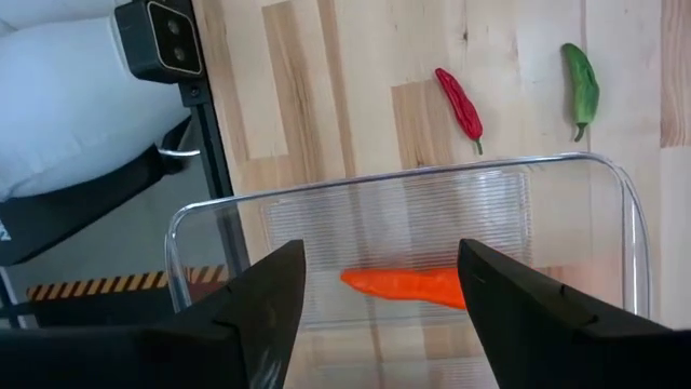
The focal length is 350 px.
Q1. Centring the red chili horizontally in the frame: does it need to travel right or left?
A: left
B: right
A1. A

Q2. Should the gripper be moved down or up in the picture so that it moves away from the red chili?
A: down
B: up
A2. A

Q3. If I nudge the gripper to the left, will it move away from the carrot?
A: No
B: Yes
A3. B

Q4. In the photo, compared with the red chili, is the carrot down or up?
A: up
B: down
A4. B

